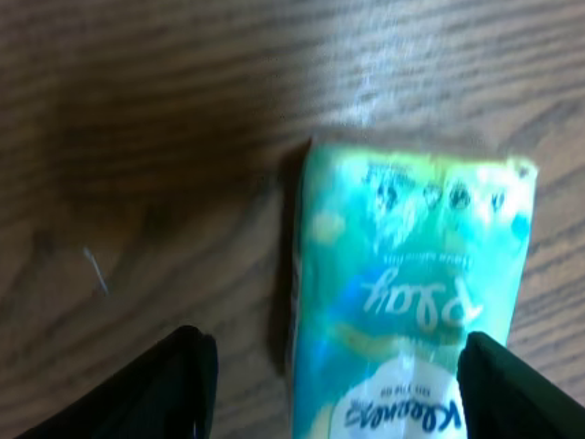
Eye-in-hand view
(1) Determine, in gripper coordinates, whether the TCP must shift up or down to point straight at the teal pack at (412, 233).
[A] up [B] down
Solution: A
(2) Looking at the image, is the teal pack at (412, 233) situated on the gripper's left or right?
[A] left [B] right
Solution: B
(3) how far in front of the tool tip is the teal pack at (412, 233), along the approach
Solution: 0.011 m
